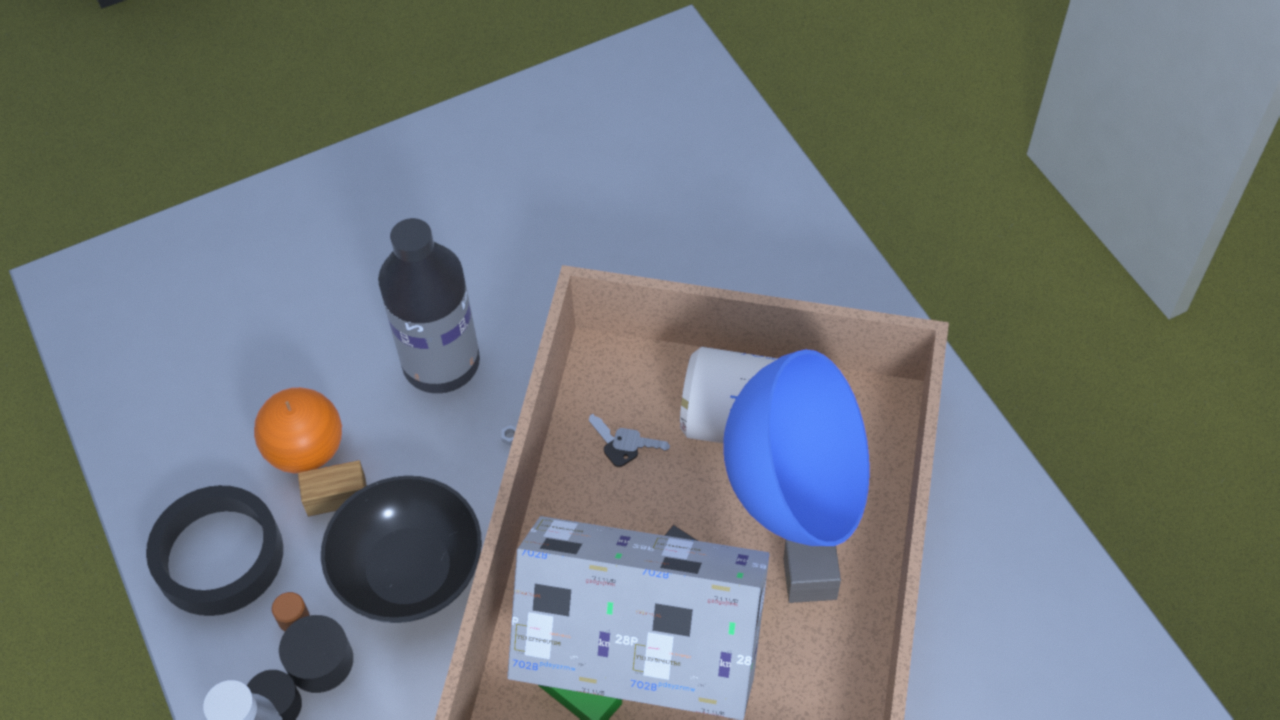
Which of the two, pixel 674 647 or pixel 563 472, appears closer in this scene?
pixel 674 647

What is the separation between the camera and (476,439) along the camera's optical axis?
1220 mm

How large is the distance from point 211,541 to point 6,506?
1214 mm

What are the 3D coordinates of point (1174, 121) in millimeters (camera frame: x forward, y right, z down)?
(2154, 737, -329)

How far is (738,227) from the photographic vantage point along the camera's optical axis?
1.33 metres

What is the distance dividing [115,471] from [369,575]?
0.745 ft

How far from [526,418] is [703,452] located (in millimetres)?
149

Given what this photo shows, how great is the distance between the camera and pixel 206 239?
133.4 centimetres

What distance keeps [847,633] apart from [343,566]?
1.215ft

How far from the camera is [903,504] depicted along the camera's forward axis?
3.864 feet

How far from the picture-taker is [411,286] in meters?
1.14

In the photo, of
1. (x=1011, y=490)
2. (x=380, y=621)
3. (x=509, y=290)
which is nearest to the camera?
(x=380, y=621)

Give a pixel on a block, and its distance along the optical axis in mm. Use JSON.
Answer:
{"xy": [330, 486], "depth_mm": 1170}

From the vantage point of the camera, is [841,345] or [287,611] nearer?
[287,611]

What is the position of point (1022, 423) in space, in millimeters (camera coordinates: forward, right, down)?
(2276, 558, 93)

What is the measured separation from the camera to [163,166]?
2.58 metres

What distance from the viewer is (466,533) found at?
1.16 metres

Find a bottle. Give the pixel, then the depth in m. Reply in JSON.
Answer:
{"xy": [428, 310], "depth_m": 1.149}

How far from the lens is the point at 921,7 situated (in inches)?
107.82
